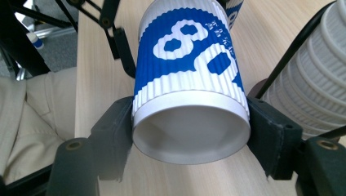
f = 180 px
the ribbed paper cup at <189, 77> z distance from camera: 8cm
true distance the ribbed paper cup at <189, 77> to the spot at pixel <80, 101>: 23cm
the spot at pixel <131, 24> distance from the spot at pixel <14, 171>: 30cm
